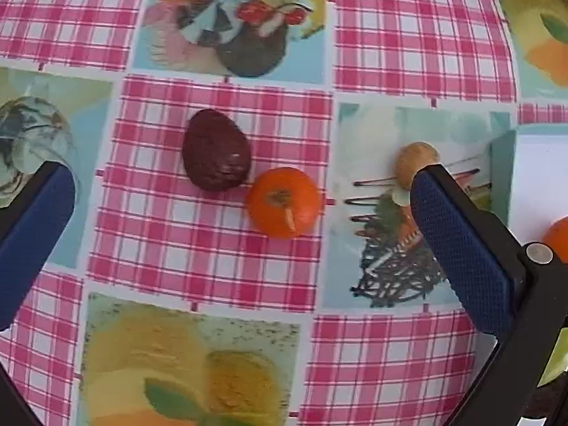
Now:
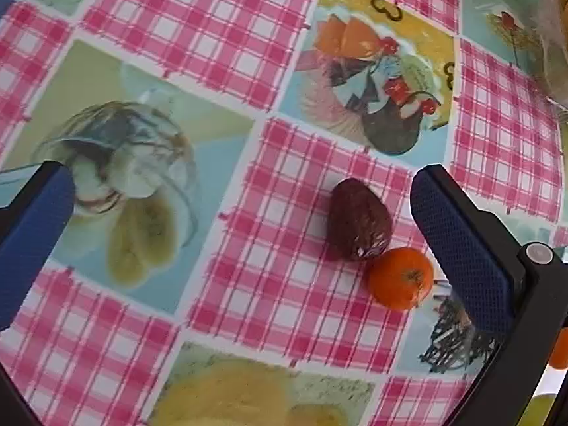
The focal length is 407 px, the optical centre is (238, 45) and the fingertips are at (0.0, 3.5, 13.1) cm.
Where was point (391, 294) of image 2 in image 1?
[259, 220]
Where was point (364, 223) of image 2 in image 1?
[203, 149]
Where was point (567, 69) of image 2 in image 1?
out of view
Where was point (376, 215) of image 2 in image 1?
[218, 137]
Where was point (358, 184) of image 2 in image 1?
[209, 113]
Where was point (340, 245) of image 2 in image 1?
[193, 176]
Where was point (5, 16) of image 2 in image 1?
out of view
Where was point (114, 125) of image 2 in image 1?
[11, 120]
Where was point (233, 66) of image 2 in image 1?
[89, 41]
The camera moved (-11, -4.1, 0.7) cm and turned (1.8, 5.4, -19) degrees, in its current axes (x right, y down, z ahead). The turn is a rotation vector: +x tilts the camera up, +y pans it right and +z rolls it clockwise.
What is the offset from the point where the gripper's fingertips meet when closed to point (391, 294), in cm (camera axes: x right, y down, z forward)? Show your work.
Same point in image 1: (259, 220)
Lens distortion: too large to triangulate
Depth ≈ 16.5 cm
Right of the camera ≈ 7.6 cm
Down from the camera ≈ 12.4 cm
From the fingertips = (right, down, depth) − fingertips = (7.6, 12.4, 16.5) − (0.0, 3.5, 13.1) = (7.6, 8.9, 3.4) cm
Between the fingers? no
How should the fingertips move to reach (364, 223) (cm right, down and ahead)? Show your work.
Same point in image 1: (203, 149)
Lens distortion: noticeable, but triangulation still works here
With the camera's turn undone = (203, 149) rotated by (-1.8, -5.4, 19) degrees = (129, 140)
Parallax in x = 129 − 364 = -235 px
Pixels from centre = 129 − 238 = -109 px
Depth = (focal length × move right − pixels from centre × move ahead) / parallax = (407 × (-11) − (-109) × 0.7) / (-235) = (-4477 − (-76.3)) / (-235) = -4400.7 / (-235) = 18.7 cm
Right of the camera ≈ 6.4 cm
Down from the camera ≈ 9.1 cm
From the fingertips = (right, down, depth) − fingertips = (6.4, 9.1, 18.7) − (0.0, 3.5, 13.1) = (6.4, 5.6, 5.6) cm
Between the fingers? no
